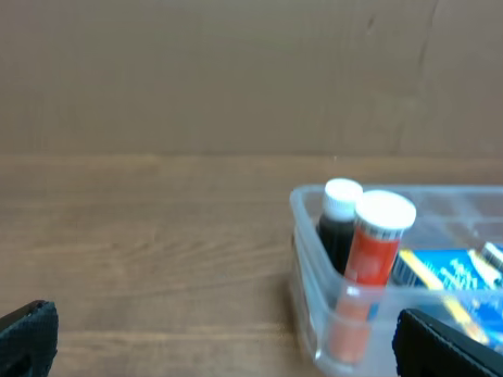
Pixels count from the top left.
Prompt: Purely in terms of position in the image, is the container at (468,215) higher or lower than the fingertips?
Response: Higher.

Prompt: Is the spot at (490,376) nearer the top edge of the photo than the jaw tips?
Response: No.

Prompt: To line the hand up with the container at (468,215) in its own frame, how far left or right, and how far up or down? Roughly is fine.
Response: Right: 235 mm, down: 93 mm.

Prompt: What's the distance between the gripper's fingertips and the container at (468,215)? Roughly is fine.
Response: 338 mm.

